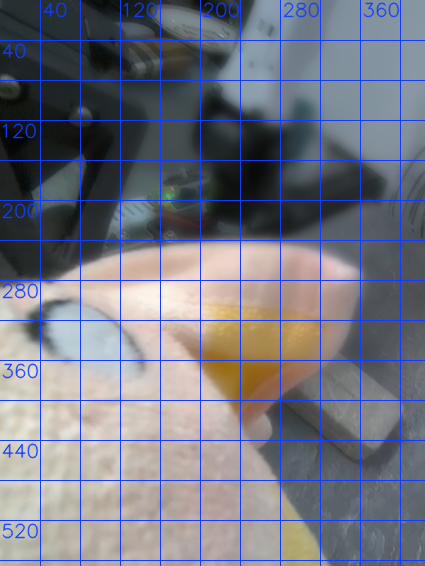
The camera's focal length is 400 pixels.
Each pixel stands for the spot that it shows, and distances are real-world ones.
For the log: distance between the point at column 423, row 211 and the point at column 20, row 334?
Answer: It's about 708 mm.
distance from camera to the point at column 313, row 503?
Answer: Roughly 312 mm.
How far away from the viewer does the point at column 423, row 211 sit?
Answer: It's 657 mm away.
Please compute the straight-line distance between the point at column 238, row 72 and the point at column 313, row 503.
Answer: About 406 mm, straight-line.
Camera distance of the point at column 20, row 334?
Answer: The depth is 61 mm.
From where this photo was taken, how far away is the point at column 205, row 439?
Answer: I'd say 60 mm.
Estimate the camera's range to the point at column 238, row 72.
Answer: It's about 413 mm away.
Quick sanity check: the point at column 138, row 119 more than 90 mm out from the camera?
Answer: Yes
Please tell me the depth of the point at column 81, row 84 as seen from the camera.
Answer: 139 mm or so.
